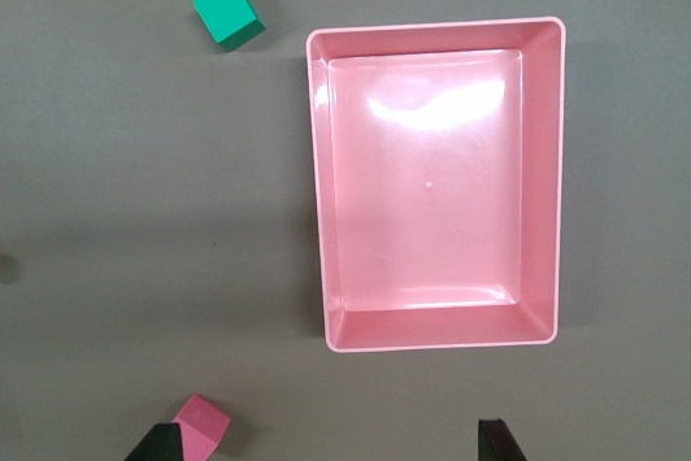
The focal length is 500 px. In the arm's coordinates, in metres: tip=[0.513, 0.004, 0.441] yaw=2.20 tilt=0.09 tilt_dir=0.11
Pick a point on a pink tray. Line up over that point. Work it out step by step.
Pink tray: at (544, 192)
Where the gripper would land: (367, 223)
Offset right in the image ≈ 0.188 m
Offset up in the image ≈ 0.040 m
Image right, in the arm's axes = (cos(yaw), sin(yaw)) = (cos(2.20), sin(2.20)) = (-0.589, 0.808)
Image up, in the arm's axes = (-sin(yaw), cos(yaw)) = (-0.808, -0.589)
Move = offset right × image right + offset up × image up = 0.188 × (-0.589, 0.808) + 0.040 × (-0.808, -0.589) = (-0.143, 0.128) m
New position = tip + move = (0.513, 0.004) + (-0.143, 0.128) = (0.370, 0.132) m
Length of the move = √((-0.143)² + 0.128²) = 0.192 m
Lined up to begin with (within 0.02 m)? 0.192 ≥ 0.02, so no
